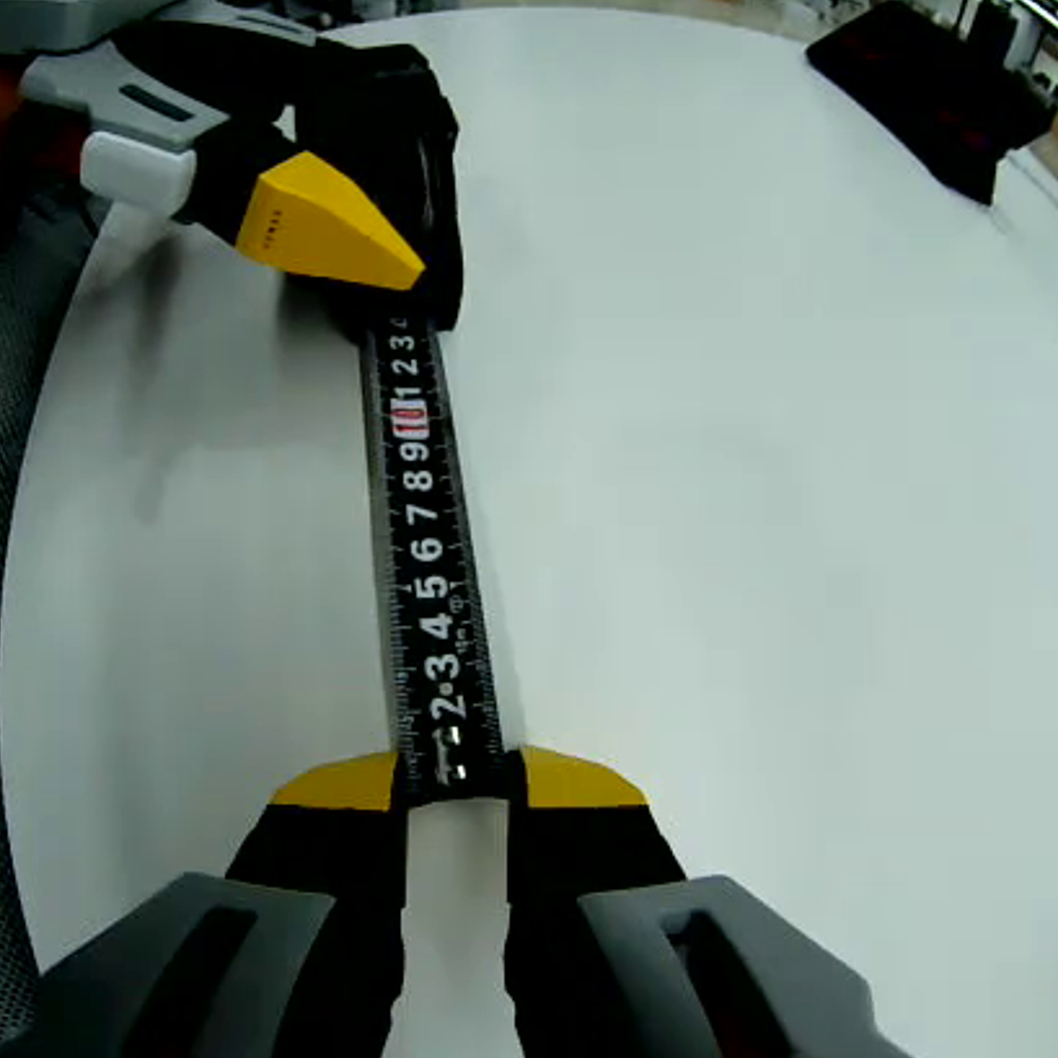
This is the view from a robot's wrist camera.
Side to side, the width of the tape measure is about 2.2 cm.
